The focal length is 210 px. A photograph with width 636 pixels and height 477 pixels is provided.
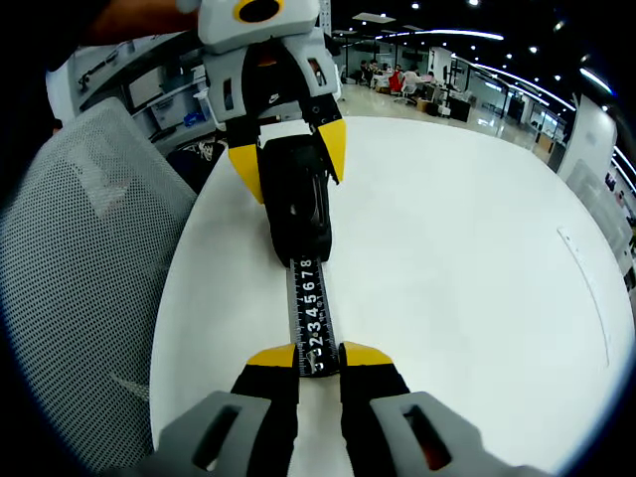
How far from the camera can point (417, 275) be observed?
159 millimetres

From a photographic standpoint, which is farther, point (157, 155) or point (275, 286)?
point (157, 155)

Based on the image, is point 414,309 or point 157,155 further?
point 157,155

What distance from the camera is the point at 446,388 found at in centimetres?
9.8

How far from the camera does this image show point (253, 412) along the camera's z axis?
48 mm

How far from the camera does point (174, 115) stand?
829 mm

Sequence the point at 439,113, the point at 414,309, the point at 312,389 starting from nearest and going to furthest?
the point at 312,389 < the point at 414,309 < the point at 439,113

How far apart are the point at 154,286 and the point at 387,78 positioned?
557.4cm

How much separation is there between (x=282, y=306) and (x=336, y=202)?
4.94 inches

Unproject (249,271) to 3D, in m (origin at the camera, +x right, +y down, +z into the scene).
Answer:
(-0.059, 0.021, 0.166)

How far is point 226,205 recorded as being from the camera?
9.00 inches

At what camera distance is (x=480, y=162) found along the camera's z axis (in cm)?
31.7

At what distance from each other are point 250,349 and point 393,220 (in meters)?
0.172

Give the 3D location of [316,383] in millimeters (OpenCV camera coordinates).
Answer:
(-3, 84, 109)

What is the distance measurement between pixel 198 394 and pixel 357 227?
19.5 cm

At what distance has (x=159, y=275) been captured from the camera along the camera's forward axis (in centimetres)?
17.7

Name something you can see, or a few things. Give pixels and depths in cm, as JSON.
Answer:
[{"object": "black tape measure case", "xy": [300, 204], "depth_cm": 13.3}, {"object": "blade", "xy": [309, 299], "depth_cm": 13.5}]

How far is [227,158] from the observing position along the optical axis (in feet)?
1.056
